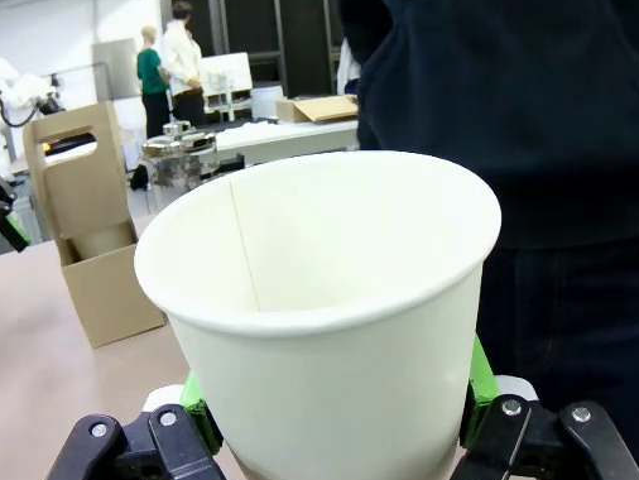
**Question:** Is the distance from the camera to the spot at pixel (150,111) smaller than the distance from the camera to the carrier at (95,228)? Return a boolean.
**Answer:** false

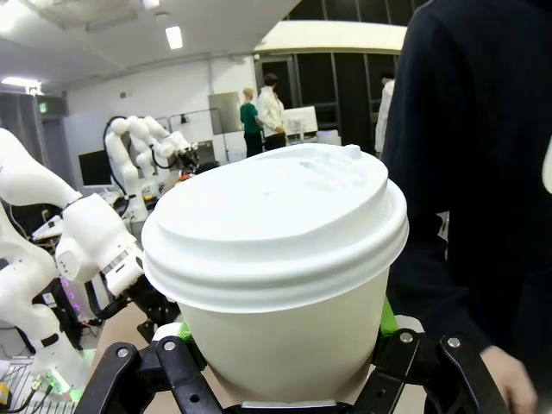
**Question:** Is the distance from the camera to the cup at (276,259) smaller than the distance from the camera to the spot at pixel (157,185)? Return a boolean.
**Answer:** true

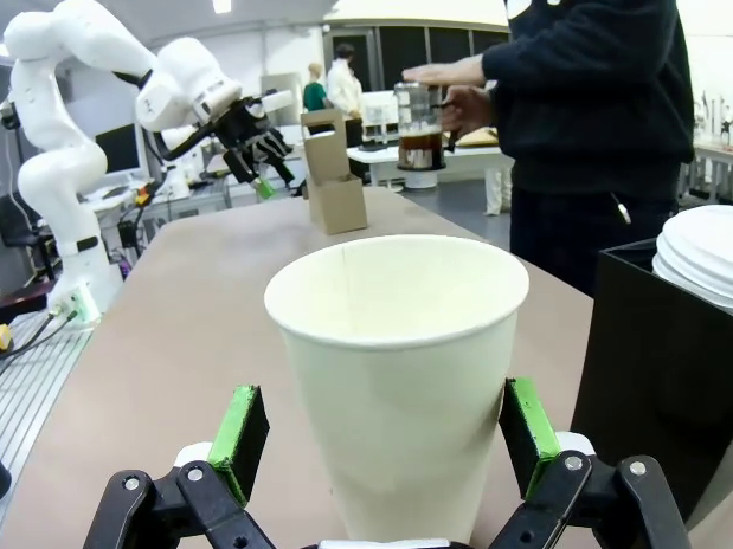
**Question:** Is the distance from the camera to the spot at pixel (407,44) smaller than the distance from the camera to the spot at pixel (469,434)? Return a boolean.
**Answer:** false

